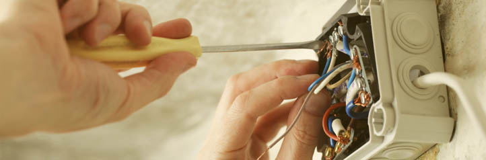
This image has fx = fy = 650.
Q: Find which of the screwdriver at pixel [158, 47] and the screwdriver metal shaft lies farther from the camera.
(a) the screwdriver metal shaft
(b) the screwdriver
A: (a) the screwdriver metal shaft
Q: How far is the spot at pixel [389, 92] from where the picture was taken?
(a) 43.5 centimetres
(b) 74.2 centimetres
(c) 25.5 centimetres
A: (a) 43.5 centimetres
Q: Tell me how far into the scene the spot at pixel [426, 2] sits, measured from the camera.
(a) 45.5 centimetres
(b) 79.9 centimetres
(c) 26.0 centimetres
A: (a) 45.5 centimetres
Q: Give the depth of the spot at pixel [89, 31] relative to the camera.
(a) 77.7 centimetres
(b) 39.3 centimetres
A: (b) 39.3 centimetres
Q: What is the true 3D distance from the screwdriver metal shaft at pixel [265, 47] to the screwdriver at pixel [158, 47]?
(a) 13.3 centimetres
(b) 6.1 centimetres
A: (a) 13.3 centimetres
